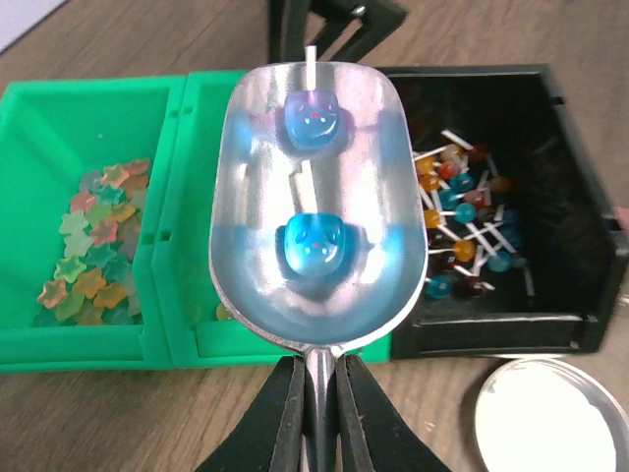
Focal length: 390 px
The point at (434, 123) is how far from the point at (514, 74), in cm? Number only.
6.1
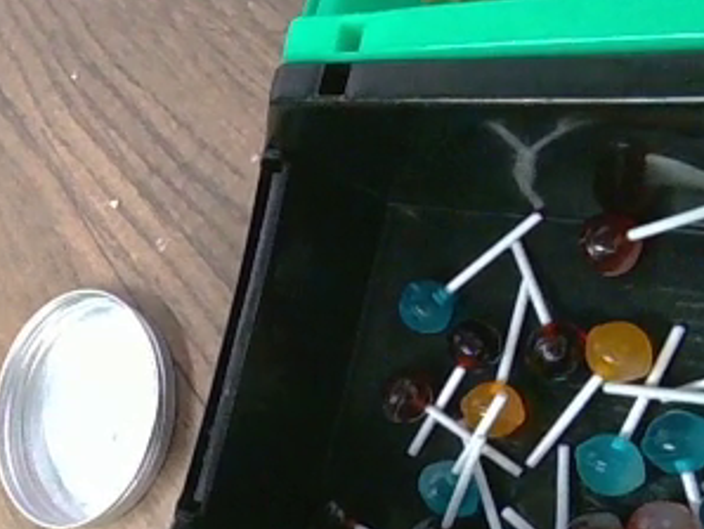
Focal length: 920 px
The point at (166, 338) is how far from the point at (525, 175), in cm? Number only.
15.0
